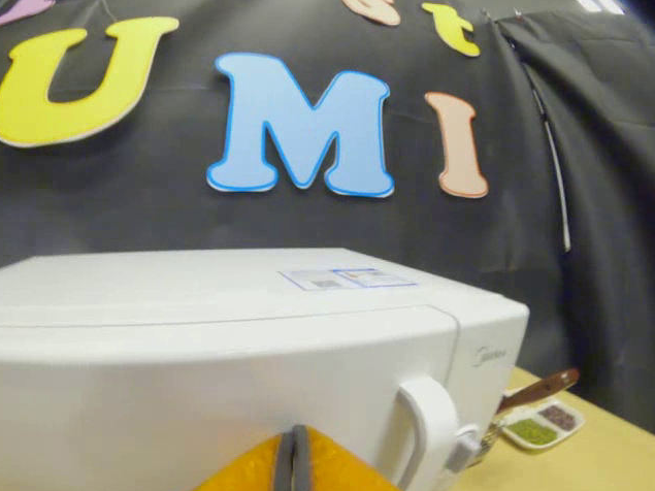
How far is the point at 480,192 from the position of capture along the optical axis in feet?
2.536

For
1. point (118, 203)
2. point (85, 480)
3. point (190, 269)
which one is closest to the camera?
point (85, 480)

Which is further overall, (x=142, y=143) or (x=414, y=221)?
(x=414, y=221)

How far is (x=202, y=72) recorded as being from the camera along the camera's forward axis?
0.506m

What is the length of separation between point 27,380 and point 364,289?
19.4 centimetres

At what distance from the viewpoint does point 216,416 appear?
0.361 ft

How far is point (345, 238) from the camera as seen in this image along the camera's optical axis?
617mm

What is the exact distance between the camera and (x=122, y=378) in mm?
95

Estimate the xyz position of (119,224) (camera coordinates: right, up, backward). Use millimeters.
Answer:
(-331, 49, -454)

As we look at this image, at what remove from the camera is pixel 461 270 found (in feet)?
2.396

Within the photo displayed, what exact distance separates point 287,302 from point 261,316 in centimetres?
2.6

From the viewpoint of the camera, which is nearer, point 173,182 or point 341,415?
point 341,415

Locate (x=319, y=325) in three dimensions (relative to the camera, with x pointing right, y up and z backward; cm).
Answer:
(-0.3, -3.9, -14.0)

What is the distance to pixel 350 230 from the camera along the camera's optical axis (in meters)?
0.621

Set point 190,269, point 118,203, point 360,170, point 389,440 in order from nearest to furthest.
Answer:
point 389,440 → point 190,269 → point 118,203 → point 360,170

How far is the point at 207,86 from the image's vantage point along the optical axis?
51.2 centimetres

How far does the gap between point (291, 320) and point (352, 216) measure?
19.50 inches

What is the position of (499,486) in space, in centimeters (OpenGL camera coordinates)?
(23.9, -32.8, -26.6)

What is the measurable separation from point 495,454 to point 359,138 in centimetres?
66.9

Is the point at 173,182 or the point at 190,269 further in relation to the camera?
the point at 173,182

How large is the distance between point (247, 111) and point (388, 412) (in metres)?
0.572

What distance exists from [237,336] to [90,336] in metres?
0.061

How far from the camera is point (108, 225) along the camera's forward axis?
44.6cm
